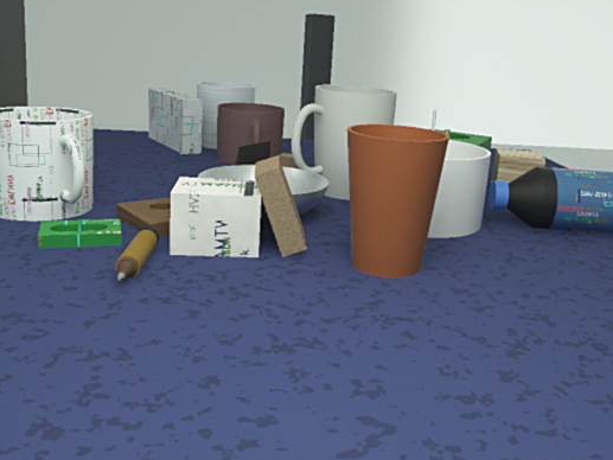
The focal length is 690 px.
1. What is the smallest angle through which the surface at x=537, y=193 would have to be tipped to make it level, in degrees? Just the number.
73
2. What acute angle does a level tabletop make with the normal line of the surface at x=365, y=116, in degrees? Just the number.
1
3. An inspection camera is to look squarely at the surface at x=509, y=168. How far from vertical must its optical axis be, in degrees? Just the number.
90
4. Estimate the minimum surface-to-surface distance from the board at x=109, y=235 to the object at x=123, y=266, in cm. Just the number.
1.4
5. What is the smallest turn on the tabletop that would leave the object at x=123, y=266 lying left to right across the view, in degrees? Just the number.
89
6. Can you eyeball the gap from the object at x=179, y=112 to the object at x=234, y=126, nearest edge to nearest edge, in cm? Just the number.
2.8
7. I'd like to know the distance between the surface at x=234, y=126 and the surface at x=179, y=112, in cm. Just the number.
10.3
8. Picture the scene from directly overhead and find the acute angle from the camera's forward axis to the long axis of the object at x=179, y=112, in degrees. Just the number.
32
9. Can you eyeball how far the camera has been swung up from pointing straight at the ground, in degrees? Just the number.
73
